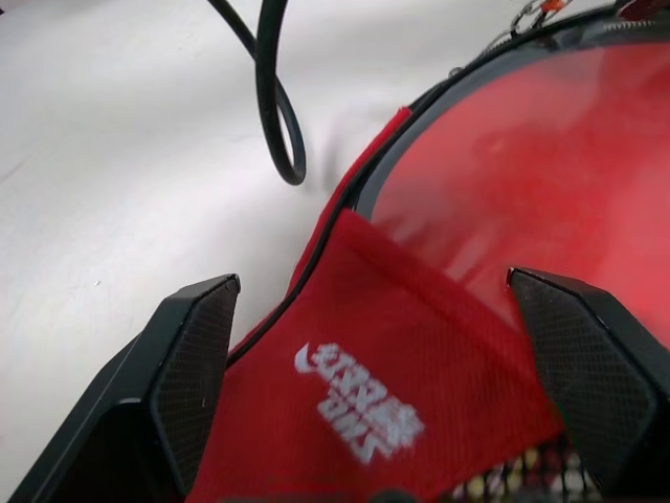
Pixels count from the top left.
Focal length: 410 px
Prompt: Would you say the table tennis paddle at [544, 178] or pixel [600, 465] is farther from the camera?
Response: The more distant is the table tennis paddle at [544, 178].

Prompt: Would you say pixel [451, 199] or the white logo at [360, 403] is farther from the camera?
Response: The more distant is pixel [451, 199].

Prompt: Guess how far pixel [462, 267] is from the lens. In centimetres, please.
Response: The depth is 11.5 cm.

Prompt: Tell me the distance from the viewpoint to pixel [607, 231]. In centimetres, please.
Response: 10.8 cm.

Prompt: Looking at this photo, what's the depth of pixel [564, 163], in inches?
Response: It's roughly 4.8 in from the lens.

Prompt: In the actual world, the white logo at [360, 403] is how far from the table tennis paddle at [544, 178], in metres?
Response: Straight line: 0.084 m.

